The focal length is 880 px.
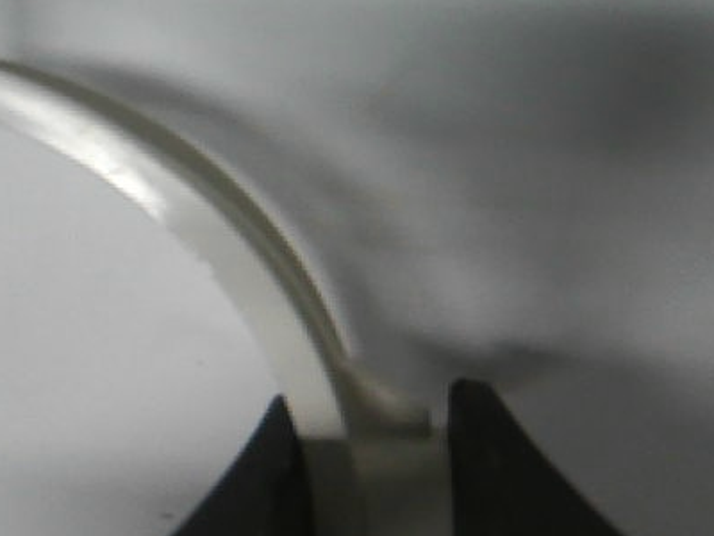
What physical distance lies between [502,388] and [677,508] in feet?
0.11

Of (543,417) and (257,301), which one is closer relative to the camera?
(257,301)

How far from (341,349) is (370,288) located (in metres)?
0.03

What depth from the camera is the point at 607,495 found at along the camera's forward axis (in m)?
0.14

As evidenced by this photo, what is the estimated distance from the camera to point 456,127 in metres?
0.13

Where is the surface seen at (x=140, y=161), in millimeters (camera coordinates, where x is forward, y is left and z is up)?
(93, 23, 11)

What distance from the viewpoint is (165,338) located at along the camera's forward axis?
138mm

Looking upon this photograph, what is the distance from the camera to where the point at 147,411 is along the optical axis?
140 mm

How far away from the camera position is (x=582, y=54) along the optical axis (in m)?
0.13

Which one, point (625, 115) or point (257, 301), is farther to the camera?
point (625, 115)

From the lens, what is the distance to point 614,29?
127mm

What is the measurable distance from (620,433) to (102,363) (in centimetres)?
8.1

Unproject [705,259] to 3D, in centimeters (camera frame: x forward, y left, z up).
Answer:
(13.2, -5.3, 0.1)

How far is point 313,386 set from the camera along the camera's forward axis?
0.314 feet

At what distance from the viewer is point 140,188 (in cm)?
9.4

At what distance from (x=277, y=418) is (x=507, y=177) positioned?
0.05m

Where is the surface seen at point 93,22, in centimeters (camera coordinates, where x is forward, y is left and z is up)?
(13.2, 4.0, 3.7)

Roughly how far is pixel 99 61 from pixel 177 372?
49 millimetres

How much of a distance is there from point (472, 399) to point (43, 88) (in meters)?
0.06

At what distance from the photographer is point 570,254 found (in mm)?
133

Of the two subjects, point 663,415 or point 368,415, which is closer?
point 368,415
